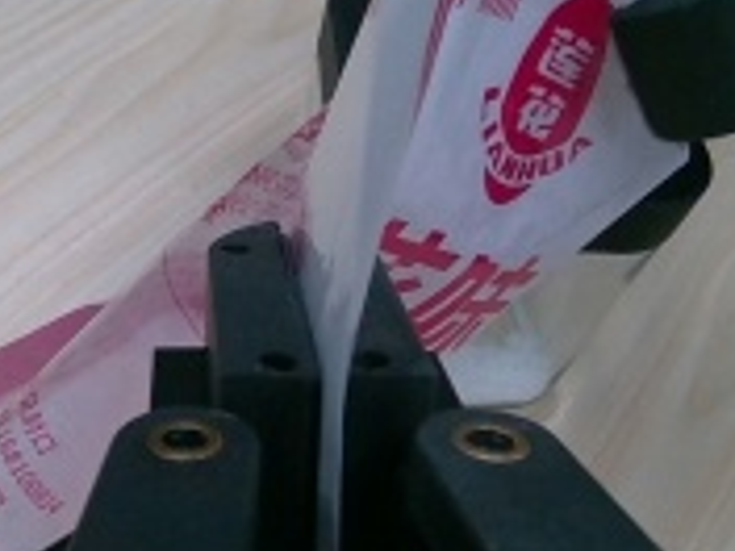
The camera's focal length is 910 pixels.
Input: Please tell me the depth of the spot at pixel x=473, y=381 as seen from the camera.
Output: I'd say 23.3cm.
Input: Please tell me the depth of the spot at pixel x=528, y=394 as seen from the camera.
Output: I'd say 24.0cm.
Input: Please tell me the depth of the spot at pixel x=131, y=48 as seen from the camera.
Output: I'd say 30.3cm.
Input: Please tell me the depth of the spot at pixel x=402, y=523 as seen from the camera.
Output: I'd say 8.2cm.
